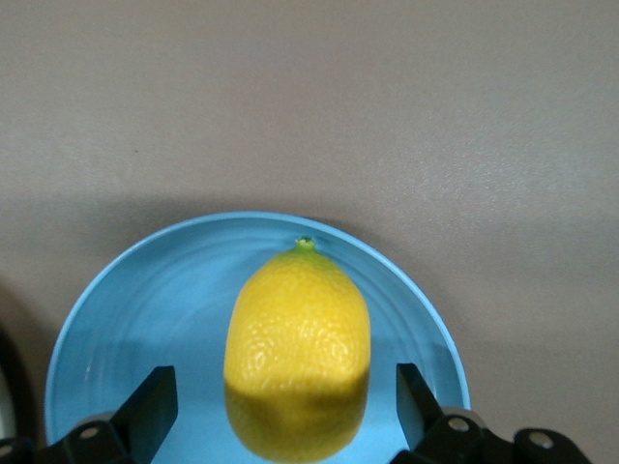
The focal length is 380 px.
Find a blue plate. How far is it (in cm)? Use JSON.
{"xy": [127, 308], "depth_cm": 18.0}
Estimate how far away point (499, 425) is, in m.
0.191
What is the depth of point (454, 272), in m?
0.187
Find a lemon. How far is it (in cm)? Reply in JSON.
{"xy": [297, 351], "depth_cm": 13.1}
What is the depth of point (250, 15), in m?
0.183
